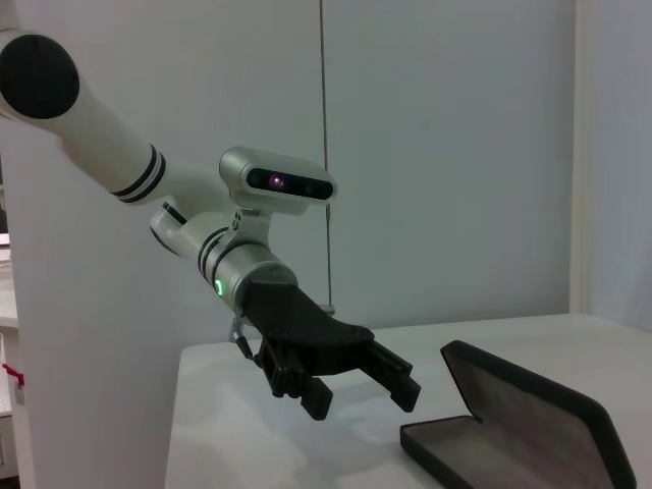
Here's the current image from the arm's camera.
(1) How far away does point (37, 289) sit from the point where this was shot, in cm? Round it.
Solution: Approximately 72 cm.
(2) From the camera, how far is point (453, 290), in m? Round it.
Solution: Approximately 0.86 m.
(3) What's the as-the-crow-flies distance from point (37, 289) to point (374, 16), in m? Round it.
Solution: Approximately 0.52 m.
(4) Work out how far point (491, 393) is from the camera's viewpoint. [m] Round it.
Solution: Approximately 0.43 m.
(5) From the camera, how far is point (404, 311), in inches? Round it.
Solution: Approximately 33 in.
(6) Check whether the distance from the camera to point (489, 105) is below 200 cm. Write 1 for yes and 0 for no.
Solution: 1
